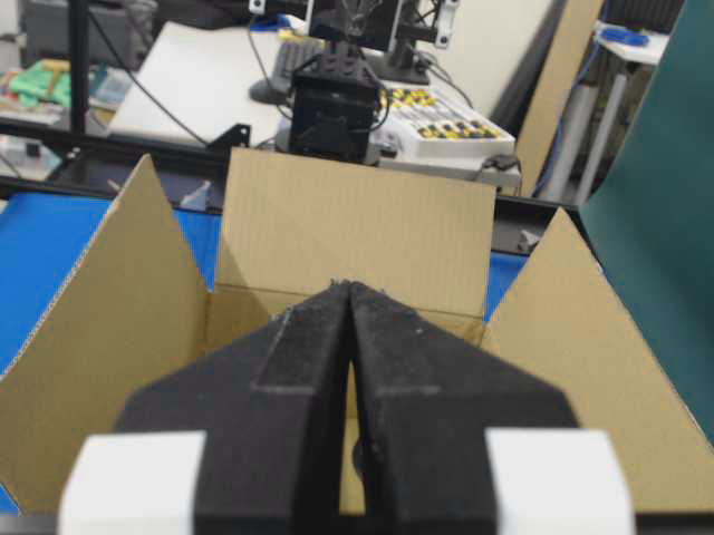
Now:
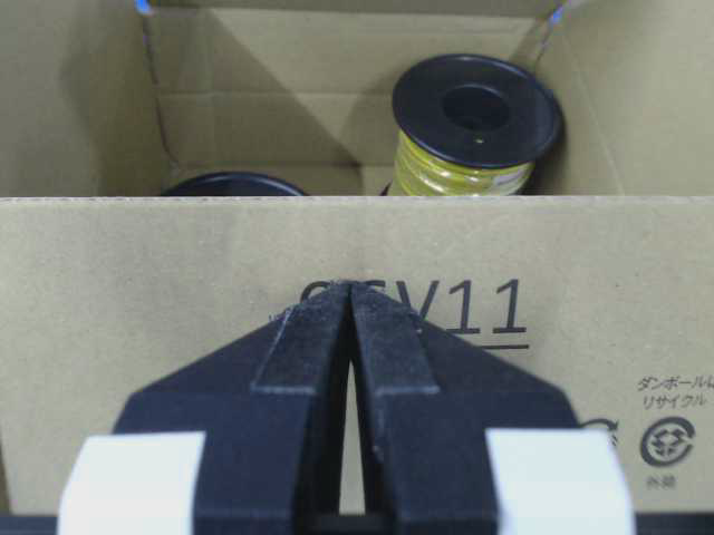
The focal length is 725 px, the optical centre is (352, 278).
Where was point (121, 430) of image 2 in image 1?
on the gripper
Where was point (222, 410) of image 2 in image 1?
on the gripper
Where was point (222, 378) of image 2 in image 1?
on the gripper
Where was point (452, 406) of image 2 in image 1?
on the gripper
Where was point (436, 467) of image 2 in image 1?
on the gripper
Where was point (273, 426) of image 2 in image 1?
on the gripper
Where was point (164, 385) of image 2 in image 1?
on the gripper
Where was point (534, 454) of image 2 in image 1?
on the gripper
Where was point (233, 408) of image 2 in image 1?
on the gripper
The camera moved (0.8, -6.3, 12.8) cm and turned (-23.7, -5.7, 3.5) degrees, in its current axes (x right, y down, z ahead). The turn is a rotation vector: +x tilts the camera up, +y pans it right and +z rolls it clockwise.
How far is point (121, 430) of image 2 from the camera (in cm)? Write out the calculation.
Same point in image 1: it moves with the camera, so can't triangulate
Depth ≈ 8.6 cm
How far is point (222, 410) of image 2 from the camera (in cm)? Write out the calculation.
Same point in image 1: it moves with the camera, so can't triangulate
Depth ≈ 9.2 cm
